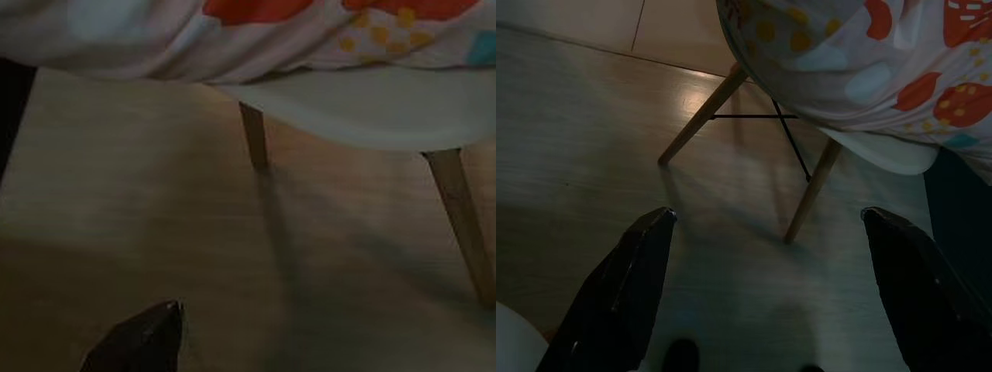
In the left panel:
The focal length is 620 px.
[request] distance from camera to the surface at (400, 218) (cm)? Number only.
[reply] 76.7
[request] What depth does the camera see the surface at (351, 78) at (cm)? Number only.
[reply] 35.7
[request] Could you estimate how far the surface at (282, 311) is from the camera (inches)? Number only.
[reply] 31.4
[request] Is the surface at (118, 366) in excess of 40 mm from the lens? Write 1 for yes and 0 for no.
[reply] 1
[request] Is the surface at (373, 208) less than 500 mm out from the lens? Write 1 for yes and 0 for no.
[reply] 0
